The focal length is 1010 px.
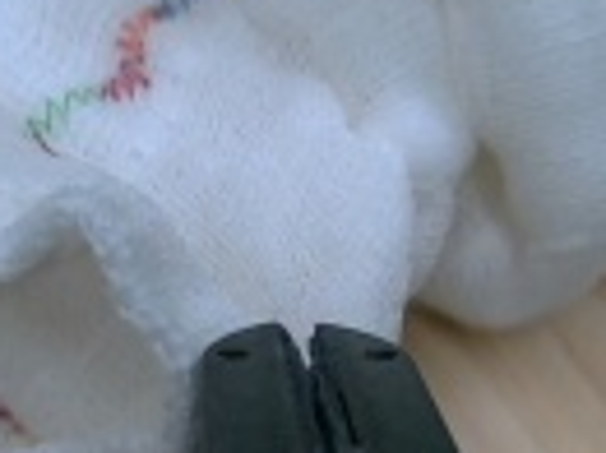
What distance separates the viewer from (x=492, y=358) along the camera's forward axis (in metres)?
0.17

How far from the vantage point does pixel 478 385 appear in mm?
168

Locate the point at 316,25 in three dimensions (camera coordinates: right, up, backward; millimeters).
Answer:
(1, 27, -142)

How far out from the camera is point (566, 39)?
126mm

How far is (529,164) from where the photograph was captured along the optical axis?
0.13 metres

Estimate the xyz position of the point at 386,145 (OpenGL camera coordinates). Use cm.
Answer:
(1.1, 1.0, -13.6)

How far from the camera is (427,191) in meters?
0.14

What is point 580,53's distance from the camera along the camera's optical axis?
0.417 feet

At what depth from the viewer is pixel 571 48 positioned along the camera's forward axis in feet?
0.41

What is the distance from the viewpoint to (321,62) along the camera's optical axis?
0.14 metres

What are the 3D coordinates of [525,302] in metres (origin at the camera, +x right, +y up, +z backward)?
(0.035, -0.013, -0.165)

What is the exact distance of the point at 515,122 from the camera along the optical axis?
132 millimetres
